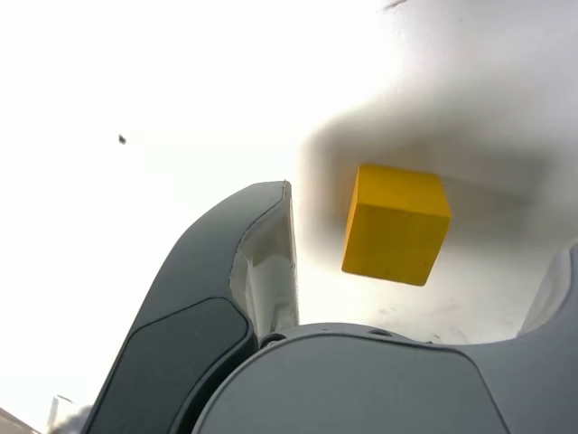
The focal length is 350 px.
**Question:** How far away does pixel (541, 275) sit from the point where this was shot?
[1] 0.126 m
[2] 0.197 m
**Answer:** 2

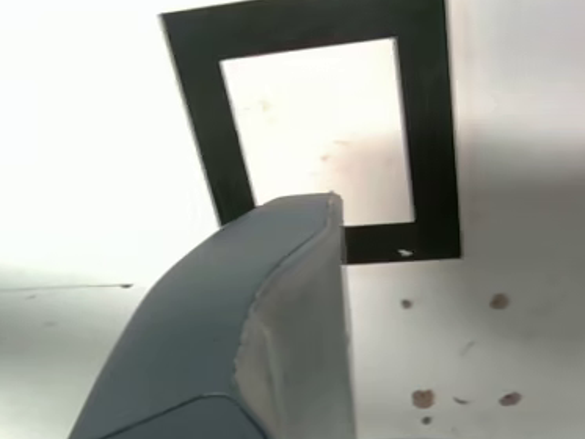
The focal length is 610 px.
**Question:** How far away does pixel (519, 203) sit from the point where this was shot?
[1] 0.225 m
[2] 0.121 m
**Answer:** 1

